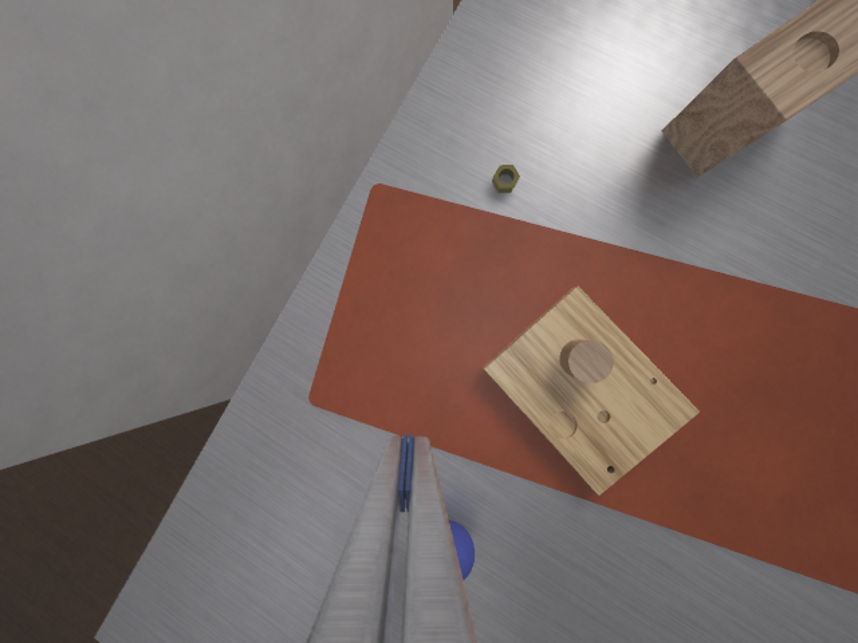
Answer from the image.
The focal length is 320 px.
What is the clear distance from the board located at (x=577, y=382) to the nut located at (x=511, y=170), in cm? 10
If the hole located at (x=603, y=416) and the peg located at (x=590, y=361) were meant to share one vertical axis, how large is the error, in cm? 5
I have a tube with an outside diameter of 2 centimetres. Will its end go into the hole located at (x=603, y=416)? no
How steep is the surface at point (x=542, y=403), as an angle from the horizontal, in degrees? 0
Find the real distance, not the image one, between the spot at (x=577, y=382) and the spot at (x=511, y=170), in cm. 18
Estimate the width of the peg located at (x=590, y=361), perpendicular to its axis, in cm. 3
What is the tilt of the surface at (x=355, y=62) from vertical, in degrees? 0
